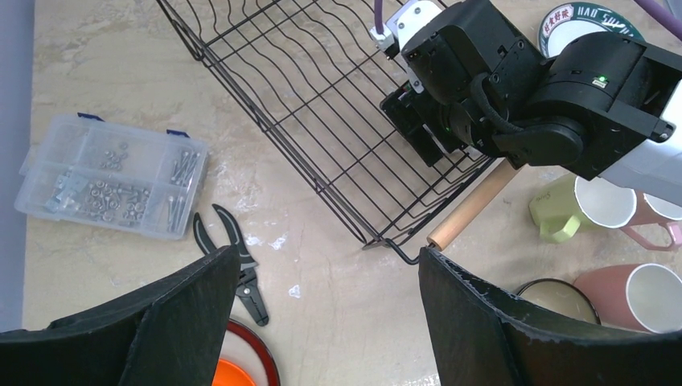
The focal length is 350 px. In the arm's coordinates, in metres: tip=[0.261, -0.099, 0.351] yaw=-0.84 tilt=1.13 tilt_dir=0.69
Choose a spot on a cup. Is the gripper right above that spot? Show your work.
Cup: pixel (581, 204)
Where the gripper would land: (316, 282)
Gap right in the image ~ 0.331 m
Gap up in the image ~ 0.095 m
Image right, in the arm's axes = (cos(yaw), sin(yaw)) = (cos(-0.84), sin(-0.84)) = (0.667, -0.745)
Image up, in the arm's axes = (-sin(yaw), cos(yaw)) = (0.745, 0.667)
Move = gap right * image right + gap up * image up = 0.331 * (0.667, -0.745) + 0.095 * (0.745, 0.667) = (0.292, -0.183) m
Goal = tip + move = (0.261, -0.099) + (0.292, -0.183) = (0.553, -0.282) m
Distance to move = sqrt(0.292**2 + (-0.183)**2) = 0.345 m
Lined up (within 0.02 m)? 0.345 >= 0.02, so no
